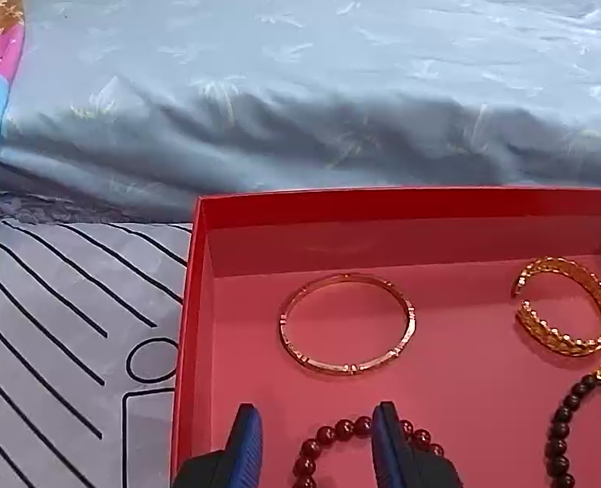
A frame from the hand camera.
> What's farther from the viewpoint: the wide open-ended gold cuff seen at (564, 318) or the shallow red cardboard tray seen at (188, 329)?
The wide open-ended gold cuff
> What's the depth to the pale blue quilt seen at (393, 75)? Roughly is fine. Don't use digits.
Thirty-four centimetres
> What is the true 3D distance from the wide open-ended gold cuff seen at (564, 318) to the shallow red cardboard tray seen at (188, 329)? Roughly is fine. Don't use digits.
Eighteen centimetres
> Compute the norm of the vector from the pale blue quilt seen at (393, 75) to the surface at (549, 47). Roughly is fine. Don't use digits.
Twenty-three centimetres
